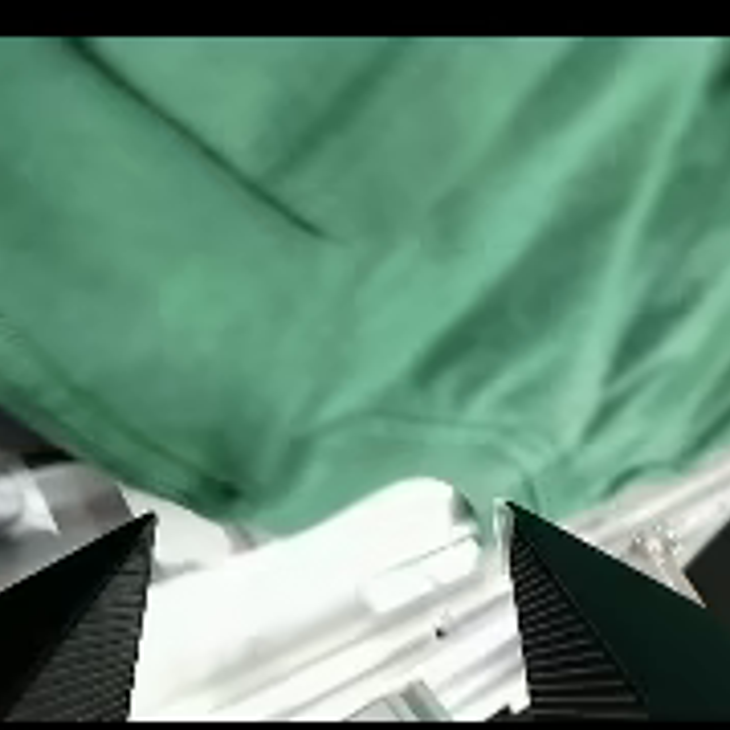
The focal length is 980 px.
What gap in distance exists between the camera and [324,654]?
32.8 cm

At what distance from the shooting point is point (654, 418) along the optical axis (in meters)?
0.390

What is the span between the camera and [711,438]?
1.475 ft

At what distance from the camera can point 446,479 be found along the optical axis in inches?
11.32

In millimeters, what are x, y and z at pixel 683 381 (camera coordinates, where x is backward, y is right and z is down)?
(-391, 125, 7)

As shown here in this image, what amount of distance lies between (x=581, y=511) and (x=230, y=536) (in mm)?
220

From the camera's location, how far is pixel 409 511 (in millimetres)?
285

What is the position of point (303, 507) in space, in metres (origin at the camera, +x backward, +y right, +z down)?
(-0.241, -0.015, 0.035)

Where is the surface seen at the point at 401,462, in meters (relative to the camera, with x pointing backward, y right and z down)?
(-0.266, 0.010, 0.027)

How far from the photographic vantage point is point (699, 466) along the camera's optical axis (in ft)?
1.769

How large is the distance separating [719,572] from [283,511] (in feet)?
1.406

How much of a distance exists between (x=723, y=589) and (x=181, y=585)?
1.482 feet

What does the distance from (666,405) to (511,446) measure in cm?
11.2

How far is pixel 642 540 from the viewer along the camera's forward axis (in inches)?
18.37

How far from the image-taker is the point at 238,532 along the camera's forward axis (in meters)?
0.232

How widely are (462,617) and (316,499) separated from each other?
18.9 cm

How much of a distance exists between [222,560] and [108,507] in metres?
0.036

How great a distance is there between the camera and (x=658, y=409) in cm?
38.9
